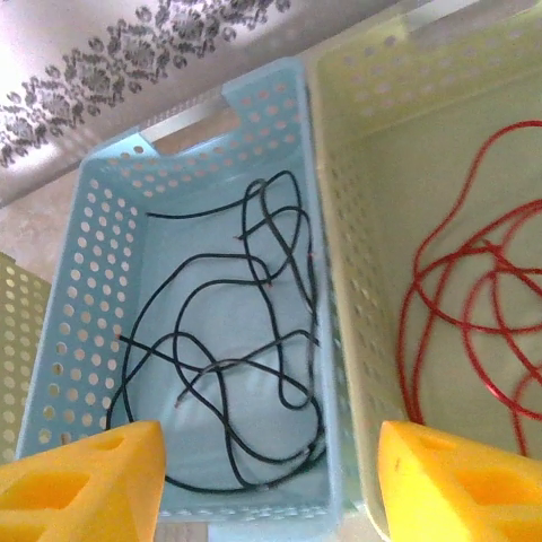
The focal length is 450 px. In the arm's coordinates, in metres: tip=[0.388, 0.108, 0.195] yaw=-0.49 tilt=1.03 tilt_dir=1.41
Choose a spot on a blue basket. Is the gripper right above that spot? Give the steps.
Blue basket: pixel (77, 339)
Where the gripper would land: (430, 485)
Offset right in the image ≈ -0.225 m
Offset up in the image ≈ 0.102 m
Image right, in the arm's axes = (cos(yaw), sin(yaw)) = (cos(-0.49), sin(-0.49)) = (0.882, -0.471)
Image up, in the arm's axes = (-sin(yaw), cos(yaw)) = (0.471, 0.882)
Move = offset right × image right + offset up × image up = -0.225 × (0.882, -0.471) + 0.102 × (0.471, 0.882) = (-0.150, 0.196) m
New position = tip + move = (0.388, 0.108) + (-0.150, 0.196) = (0.238, 0.304) m
Length of the move = √((-0.150)² + 0.196²) = 0.247 m
Lined up (within 0.02 m)? 0.247 ≥ 0.02, so no
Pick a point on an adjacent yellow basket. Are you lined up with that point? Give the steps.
Adjacent yellow basket: pixel (359, 226)
Where the gripper would land: (430, 485)
Offset right in the image ≈ -0.012 m
Offset up in the image ≈ 0.148 m
Image right, in the arm's axes = (cos(yaw), sin(yaw)) = (cos(-0.49), sin(-0.49)) = (0.882, -0.471)
Image up, in the arm's axes = (-sin(yaw), cos(yaw)) = (0.471, 0.882)
Move = offset right × image right + offset up × image up = -0.012 × (0.882, -0.471) + 0.148 × (0.471, 0.882) = (0.059, 0.136) m
New position = tip + move = (0.388, 0.108) + (0.059, 0.136) = (0.447, 0.244) m
Length of the move = √(0.059² + 0.136²) = 0.148 m
Lined up (within 0.02 m)? 0.148 ≥ 0.02, so no
